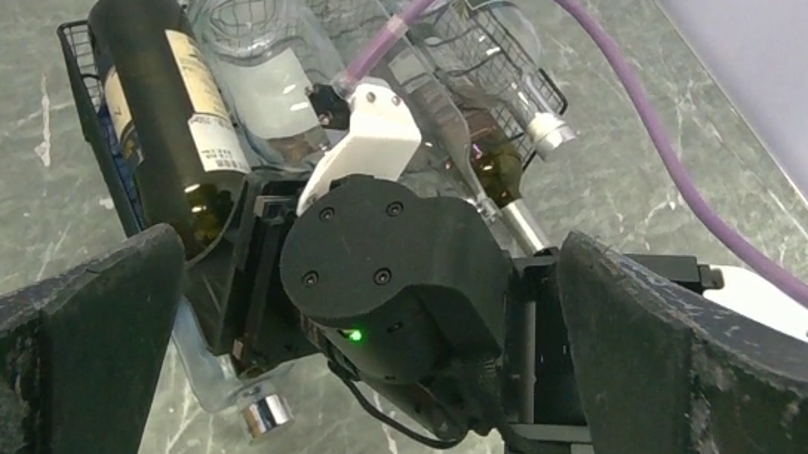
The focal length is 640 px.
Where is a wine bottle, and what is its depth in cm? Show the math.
Location: (172, 119)
Endpoints: (119, 136), (221, 100)
Span in pixels = √((221 - 119)² + (136 - 100)²) = 108 px
Actual span ≈ 6.9 cm
Distance = focal length × actual span / span in pixels = 640 × 6.9 / 108 = 40.9 cm
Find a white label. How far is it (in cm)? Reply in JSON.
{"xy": [211, 129], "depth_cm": 41.3}
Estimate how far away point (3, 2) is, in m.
0.657
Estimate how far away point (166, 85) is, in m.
0.422
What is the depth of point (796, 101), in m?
0.840
